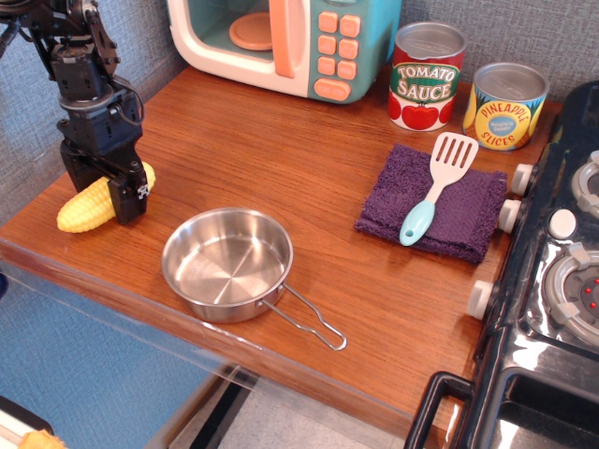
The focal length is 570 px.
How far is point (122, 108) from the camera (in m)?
0.445
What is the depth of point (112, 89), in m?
0.438
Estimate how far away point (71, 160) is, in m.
0.480
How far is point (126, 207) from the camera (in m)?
0.461
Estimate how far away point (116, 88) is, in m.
0.440
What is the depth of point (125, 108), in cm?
44.9
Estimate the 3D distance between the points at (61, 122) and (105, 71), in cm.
9.2
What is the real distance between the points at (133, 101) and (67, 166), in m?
0.090
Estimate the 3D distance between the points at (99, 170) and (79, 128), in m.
0.043
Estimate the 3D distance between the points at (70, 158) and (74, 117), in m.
0.054
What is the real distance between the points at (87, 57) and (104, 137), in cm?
6.6
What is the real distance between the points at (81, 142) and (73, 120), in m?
0.020
